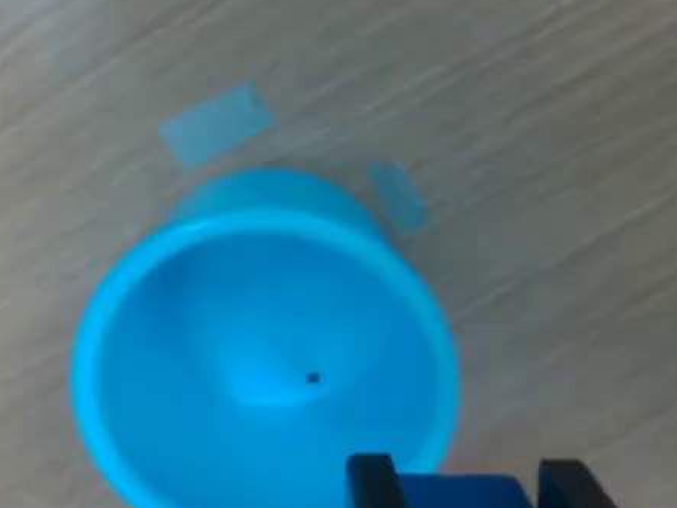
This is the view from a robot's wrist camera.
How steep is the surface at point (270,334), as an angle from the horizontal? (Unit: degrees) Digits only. 2
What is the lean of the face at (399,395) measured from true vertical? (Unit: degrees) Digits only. 3
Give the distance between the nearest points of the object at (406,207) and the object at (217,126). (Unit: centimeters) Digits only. 3
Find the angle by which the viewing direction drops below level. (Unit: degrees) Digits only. 70
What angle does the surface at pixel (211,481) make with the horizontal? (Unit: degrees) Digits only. 87
